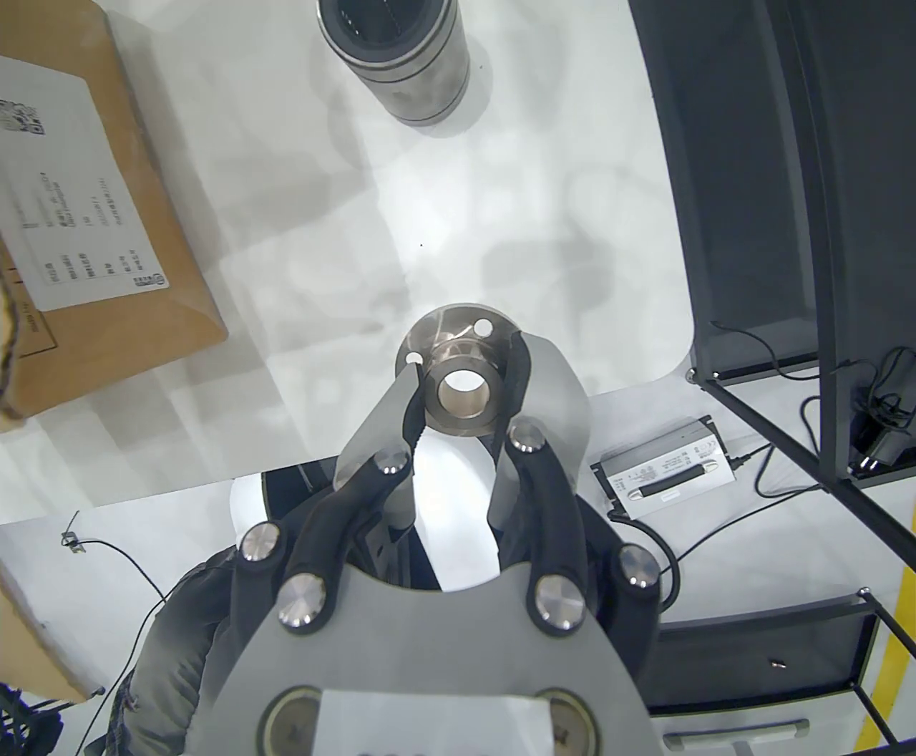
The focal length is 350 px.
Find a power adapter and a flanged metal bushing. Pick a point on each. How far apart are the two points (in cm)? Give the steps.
Power adapter: at (664, 467), depth ≈ 74.1 cm
Flanged metal bushing: at (459, 326), depth ≈ 12.7 cm
Difference in the image plane ≈ 54.4 cm
Depth difference = 74.1 - 12.7 = 61.4 cm
Straight-line distance = √(difference in the image plane² + depth difference²) = √(54.4² + 61.4²) = 82.0 cm
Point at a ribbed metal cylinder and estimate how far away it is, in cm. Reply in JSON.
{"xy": [403, 58], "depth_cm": 11.8}
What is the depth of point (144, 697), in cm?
63.1
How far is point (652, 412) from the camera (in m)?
0.776
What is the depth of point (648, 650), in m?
0.056
